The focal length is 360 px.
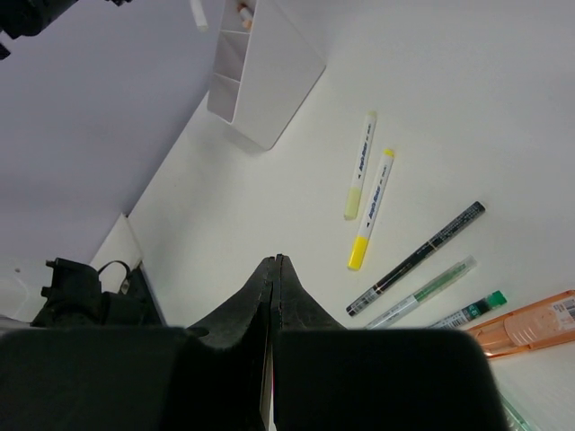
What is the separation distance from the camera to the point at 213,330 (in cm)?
7.4

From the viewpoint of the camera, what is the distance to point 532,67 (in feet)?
0.94

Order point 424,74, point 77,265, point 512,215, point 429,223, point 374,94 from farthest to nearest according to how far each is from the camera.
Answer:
point 77,265 → point 374,94 → point 424,74 → point 429,223 → point 512,215

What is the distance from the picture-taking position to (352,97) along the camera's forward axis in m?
0.42

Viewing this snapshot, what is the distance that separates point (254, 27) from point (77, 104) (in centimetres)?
40.2

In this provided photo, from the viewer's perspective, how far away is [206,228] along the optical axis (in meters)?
0.52

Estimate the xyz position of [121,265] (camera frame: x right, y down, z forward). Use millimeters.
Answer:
(-307, 87, 648)

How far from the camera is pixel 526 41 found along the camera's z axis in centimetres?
30.0

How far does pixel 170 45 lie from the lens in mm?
647

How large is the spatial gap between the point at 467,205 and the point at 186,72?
594mm

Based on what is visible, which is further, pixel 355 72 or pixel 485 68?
pixel 355 72

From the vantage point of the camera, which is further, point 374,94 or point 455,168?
point 374,94

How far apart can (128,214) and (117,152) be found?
5.55 inches

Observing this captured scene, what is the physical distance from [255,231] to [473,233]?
0.25 metres

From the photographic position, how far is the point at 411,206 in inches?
12.39

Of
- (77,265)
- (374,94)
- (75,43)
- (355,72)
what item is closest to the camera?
(374,94)

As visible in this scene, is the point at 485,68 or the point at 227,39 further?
the point at 227,39

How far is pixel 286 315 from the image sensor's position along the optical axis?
0.09 metres

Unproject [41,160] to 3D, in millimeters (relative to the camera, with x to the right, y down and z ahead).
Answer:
(-446, -104, 633)

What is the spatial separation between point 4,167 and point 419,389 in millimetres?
776

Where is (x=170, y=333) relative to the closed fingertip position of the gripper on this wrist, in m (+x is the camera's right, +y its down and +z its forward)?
(-0.006, -0.008, -0.115)

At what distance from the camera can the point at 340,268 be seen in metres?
0.34

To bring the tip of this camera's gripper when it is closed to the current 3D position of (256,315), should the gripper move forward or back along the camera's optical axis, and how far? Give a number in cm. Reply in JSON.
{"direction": "back", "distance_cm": 6.4}

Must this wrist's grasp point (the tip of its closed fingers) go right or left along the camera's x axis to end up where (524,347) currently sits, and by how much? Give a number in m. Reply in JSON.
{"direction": "right", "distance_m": 0.152}

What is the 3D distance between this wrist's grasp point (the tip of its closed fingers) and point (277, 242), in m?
0.26

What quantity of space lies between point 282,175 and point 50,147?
463mm

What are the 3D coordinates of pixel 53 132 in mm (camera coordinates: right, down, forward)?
(-416, -151, 620)
